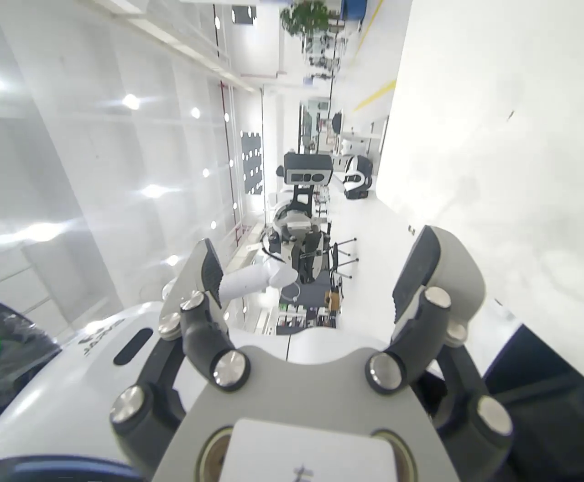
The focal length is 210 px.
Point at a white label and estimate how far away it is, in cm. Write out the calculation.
Pixel: (264, 451)
Edge pixels: (227, 450), (392, 450)
Size in pixels = 392 - 227 = 165 px
Real size ≈ 3.8 cm
Depth = focal length * real size / size in pixels = 210 * 3.8 / 165 = 4.8 cm
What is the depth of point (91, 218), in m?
3.748
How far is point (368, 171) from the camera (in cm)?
298.1
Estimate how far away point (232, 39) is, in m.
5.948
